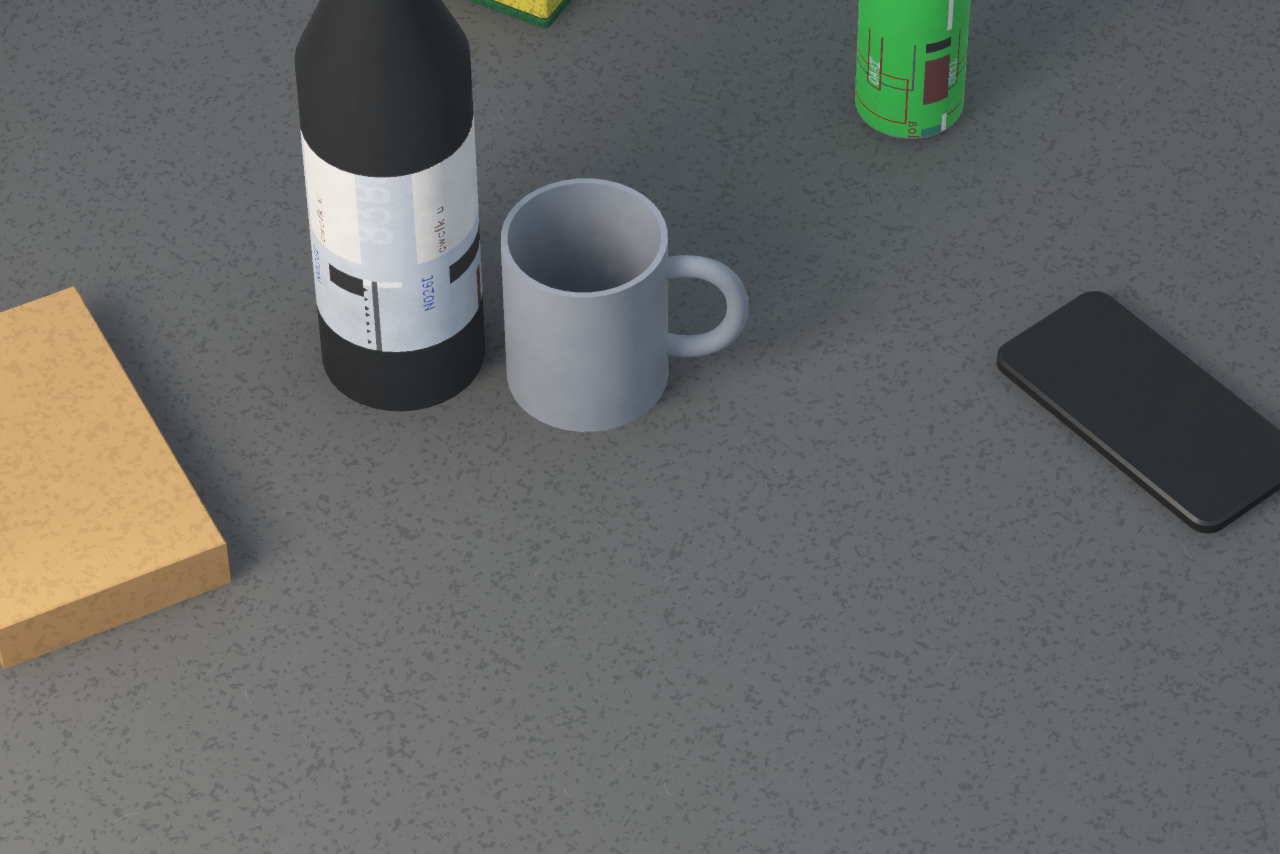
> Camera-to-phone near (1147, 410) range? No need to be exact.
Roughly 193 cm.
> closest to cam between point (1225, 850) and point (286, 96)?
Point (1225, 850), by the look of it.
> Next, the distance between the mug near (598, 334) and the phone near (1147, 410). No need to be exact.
Straight line: 25 cm.
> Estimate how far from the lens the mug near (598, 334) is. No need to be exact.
About 189 cm from the camera.
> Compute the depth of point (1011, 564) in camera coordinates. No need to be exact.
188 cm from the camera.
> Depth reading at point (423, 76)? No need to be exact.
About 180 cm.
